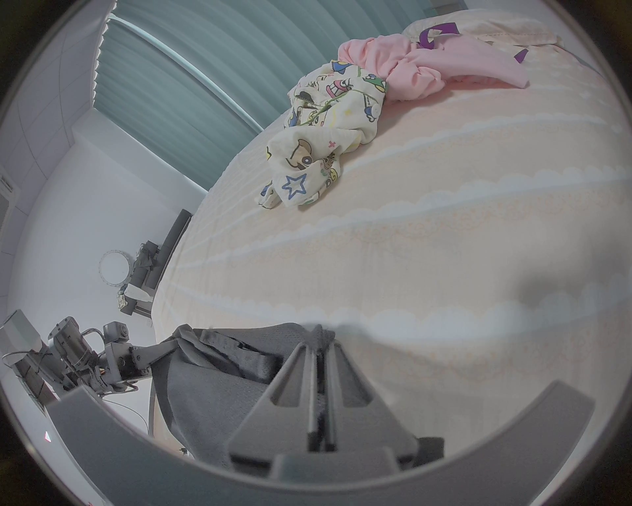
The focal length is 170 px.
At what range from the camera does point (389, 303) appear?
89mm

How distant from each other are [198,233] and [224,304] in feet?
1.738

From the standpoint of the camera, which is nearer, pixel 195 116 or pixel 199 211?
pixel 199 211

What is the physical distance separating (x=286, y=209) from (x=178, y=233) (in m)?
2.566

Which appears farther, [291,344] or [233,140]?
[233,140]

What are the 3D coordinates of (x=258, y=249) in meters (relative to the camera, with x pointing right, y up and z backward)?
(-0.071, 0.005, -0.208)

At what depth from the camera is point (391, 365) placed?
2.88 inches

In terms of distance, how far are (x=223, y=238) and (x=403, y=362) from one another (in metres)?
0.362

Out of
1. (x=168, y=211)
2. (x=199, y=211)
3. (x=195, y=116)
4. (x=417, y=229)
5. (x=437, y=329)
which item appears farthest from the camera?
(x=168, y=211)

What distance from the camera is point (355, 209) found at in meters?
0.137

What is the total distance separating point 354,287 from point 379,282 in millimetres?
17

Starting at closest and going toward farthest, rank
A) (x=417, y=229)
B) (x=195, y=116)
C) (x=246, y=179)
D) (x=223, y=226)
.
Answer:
(x=417, y=229) → (x=223, y=226) → (x=246, y=179) → (x=195, y=116)

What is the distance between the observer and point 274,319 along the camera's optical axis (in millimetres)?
138

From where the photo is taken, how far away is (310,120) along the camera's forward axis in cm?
21.3

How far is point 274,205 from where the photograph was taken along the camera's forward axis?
23.3 cm

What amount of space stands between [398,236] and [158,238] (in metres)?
2.861

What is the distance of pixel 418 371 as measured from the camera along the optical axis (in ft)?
0.210

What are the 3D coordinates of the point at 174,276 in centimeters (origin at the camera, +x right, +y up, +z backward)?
(-59.5, -9.6, -59.3)

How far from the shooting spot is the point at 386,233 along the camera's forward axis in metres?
0.110

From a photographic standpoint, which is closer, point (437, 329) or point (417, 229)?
point (437, 329)

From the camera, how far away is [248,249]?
0.227 m

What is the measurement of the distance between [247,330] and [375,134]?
24.3cm

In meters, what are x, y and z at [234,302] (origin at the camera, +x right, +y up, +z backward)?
(-0.098, -0.059, -0.192)
